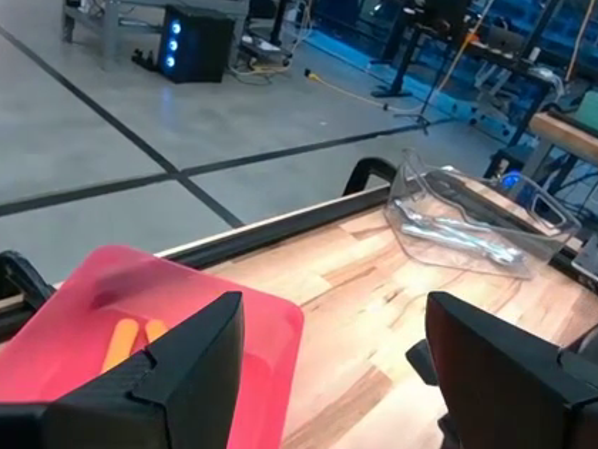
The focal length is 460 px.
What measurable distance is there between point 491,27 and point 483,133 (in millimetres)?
1266

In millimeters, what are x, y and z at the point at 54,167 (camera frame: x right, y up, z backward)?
(-1082, 252, -2021)

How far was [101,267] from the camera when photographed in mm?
387

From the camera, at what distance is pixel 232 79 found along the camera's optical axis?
12.483 ft

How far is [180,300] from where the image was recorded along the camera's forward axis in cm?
41.2

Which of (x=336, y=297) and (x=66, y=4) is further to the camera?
(x=66, y=4)

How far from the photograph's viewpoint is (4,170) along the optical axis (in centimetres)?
189.7

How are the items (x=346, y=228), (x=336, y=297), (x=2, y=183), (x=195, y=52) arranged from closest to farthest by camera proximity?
(x=336, y=297), (x=346, y=228), (x=2, y=183), (x=195, y=52)

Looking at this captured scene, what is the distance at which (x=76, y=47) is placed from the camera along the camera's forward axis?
3334 mm

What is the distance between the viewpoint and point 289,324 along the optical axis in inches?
15.97

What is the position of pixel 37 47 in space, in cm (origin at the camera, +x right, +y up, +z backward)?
(-178.4, 120.4, -311.4)

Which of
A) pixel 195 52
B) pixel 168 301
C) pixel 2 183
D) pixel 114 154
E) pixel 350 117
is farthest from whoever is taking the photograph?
pixel 350 117

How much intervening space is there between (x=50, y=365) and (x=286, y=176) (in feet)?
7.622

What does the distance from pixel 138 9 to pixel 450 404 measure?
12.621 feet

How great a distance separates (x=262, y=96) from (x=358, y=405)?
349.5 cm

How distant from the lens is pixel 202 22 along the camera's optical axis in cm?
310.6

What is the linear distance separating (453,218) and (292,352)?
486 mm

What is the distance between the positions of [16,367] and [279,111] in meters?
3.314

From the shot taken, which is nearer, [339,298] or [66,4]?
[339,298]

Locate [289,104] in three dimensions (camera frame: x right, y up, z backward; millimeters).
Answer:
(-77, 956, -3708)

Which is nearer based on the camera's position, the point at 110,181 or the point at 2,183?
the point at 2,183

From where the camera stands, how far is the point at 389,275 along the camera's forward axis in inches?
23.93

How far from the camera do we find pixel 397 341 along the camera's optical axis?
0.506 meters
